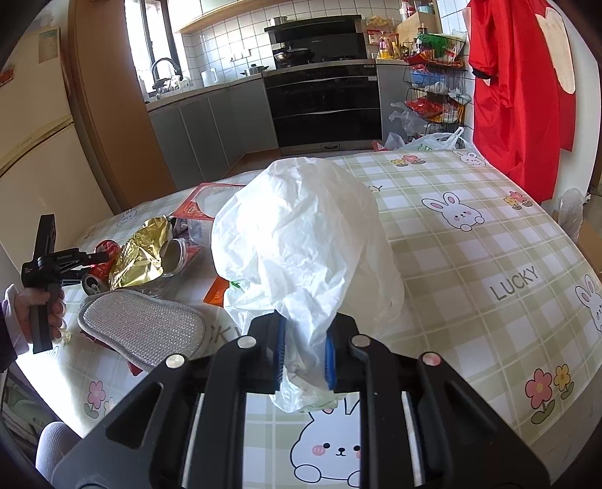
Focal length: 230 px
Query: Nearer to camera: point <212, 180>, or the orange wrapper located at <216, 293>?
(A) point <212, 180>
(B) the orange wrapper located at <216, 293>
Result: (B) the orange wrapper located at <216, 293>
Query: When you look at this photo, can you tell me which of the two, point <467, 278> or the crumpled white plastic bag located at <305, 245>, is positioned farther away from the camera that took it?
(A) the crumpled white plastic bag located at <305, 245>
(B) point <467, 278>
Result: (B) point <467, 278>
Query: how far apart the crumpled white plastic bag located at <305, 245> and the orange wrapper located at <216, 293>
(A) 17.7 cm
(B) 56.0 cm
(C) 38.2 cm
(D) 26.0 cm
Result: (A) 17.7 cm
